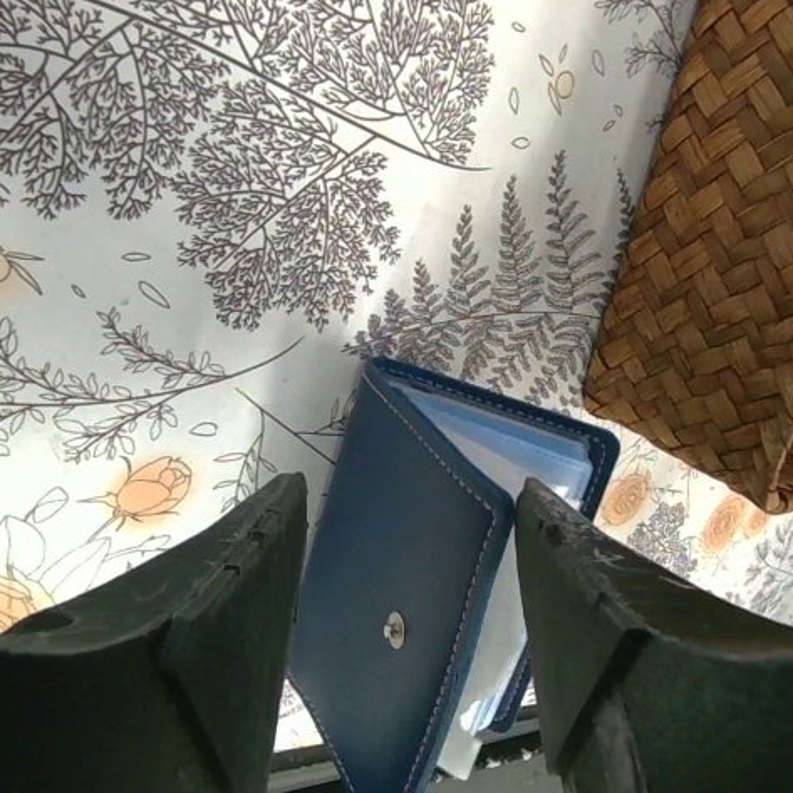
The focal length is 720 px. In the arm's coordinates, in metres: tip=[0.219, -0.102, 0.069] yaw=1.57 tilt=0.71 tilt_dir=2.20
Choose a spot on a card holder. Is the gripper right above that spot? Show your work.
Card holder: pixel (411, 637)
Going straight down, the gripper lands at: (279, 382)
Error right in the image ≈ 0.000 m
Error up in the image ≈ -0.040 m
Image right, in the arm's axes = (cos(yaw), sin(yaw)) = (cos(1.57), sin(1.57)) = (0.001, 1.000)
Image up, in the arm's axes = (-sin(yaw), cos(yaw)) = (-1.000, 0.001)
Move = error right × image right + error up × image up = 0.000 × (0.001, 1.000) + (-0.040) × (-1.000, 0.001) = (0.040, 0.000) m
Target = tip + move = (0.219, -0.102) + (0.040, 0.000) = (0.259, -0.102) m
Length of the move = √(0.040² + 0.000²) = 0.040 m
Lined up (within 0.02 m)? 0.040 ≥ 0.02, so no
